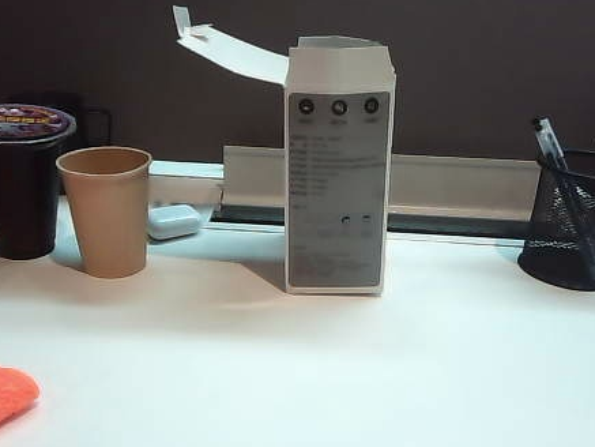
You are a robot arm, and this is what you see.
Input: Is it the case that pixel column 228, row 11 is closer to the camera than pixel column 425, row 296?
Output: No
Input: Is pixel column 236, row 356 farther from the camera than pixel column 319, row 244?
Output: No
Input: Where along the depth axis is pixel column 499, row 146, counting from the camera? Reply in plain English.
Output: Maybe 716 mm.
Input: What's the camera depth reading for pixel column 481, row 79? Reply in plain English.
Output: 686 mm.
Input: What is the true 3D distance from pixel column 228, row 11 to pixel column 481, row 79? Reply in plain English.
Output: 283 mm or so.
